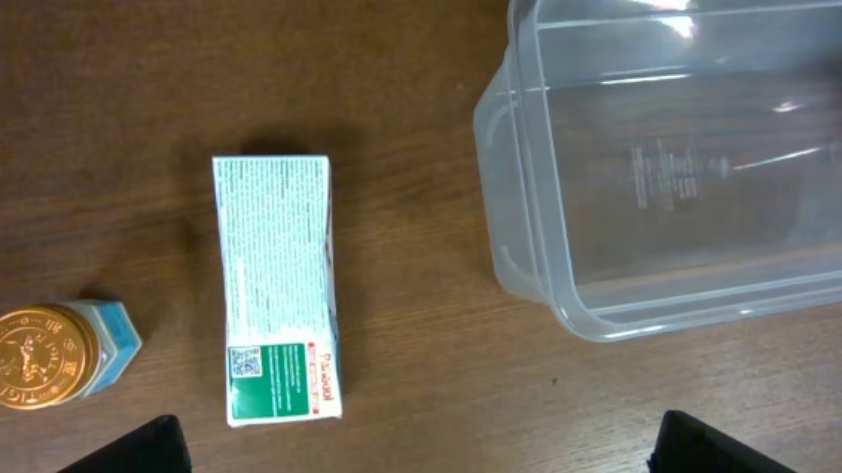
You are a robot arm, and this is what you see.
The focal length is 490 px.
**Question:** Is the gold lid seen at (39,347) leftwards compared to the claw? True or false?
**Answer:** True.

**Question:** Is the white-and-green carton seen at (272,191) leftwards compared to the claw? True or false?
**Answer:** True.

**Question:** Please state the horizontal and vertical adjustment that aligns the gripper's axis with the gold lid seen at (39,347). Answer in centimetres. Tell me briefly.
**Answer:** It's 14.4 cm left and 3.3 cm down.

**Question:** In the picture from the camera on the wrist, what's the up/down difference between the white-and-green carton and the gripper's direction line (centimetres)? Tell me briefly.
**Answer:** Around 0.9 cm up, I think.

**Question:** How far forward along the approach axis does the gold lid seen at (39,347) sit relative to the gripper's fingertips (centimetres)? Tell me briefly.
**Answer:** The gold lid seen at (39,347): 7.7 cm.

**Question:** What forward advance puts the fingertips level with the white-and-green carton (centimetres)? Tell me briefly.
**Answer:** That'd be 13.6 cm.

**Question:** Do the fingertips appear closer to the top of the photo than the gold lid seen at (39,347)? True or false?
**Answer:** False.

